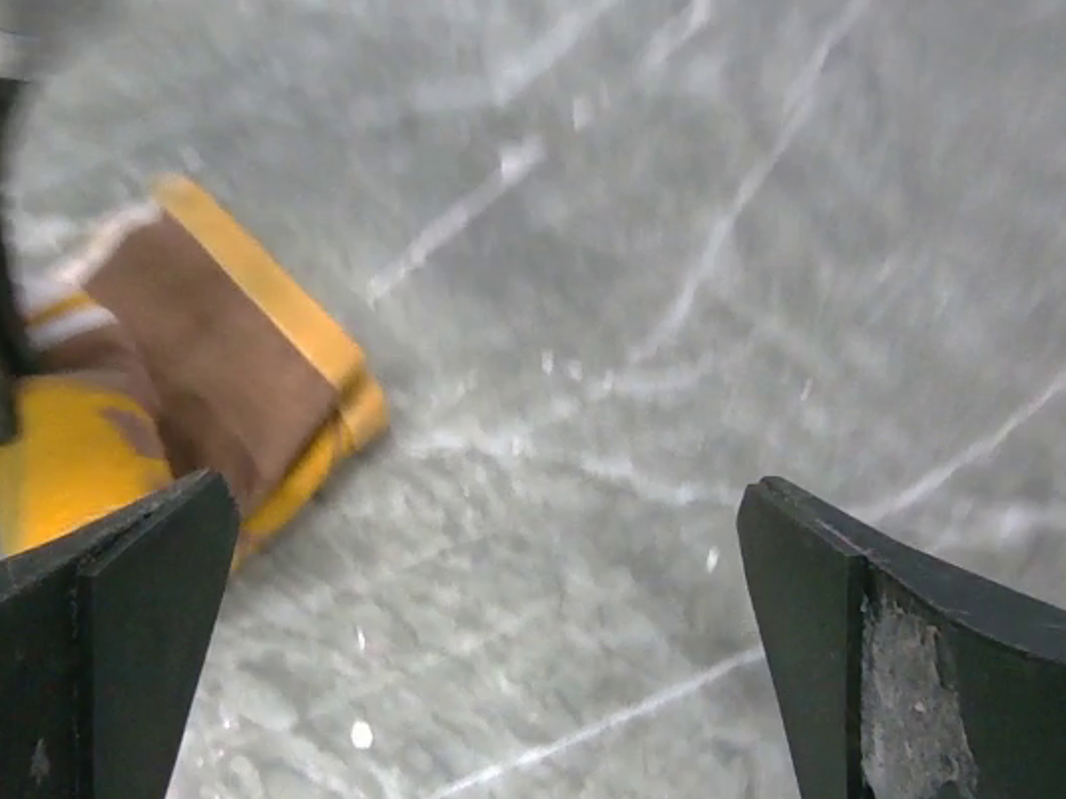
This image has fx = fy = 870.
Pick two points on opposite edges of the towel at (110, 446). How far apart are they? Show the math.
Actual size ~ 12.1 cm
Endpoints: (5, 548), (288, 276)
Size in the image = sqrt((288 - 5)**2 + (548 - 276)**2) = 393 px
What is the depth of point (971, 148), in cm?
36.7
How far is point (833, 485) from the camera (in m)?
0.311
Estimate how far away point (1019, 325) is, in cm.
33.6
